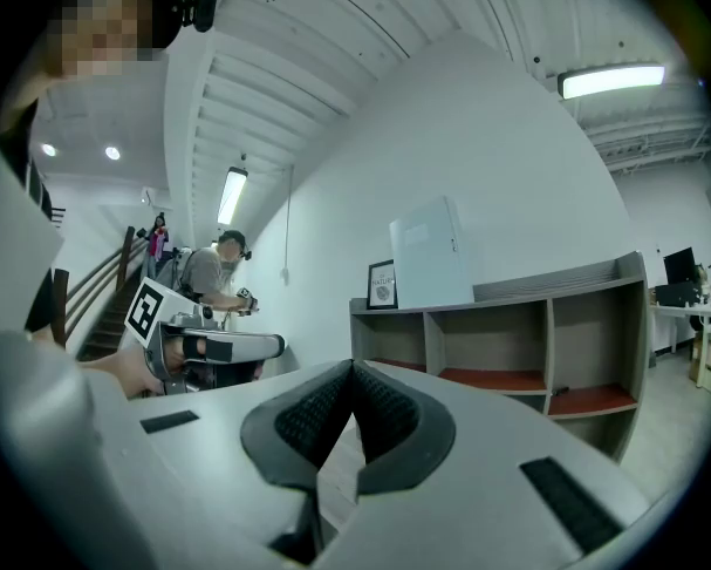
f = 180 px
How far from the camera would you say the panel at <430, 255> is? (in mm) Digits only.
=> 501
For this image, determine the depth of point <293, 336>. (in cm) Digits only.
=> 137.9
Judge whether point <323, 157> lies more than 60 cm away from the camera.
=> yes
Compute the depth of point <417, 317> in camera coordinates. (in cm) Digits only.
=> 63.3
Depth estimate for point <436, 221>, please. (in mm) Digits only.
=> 481
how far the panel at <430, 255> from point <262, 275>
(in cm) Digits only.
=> 203.7
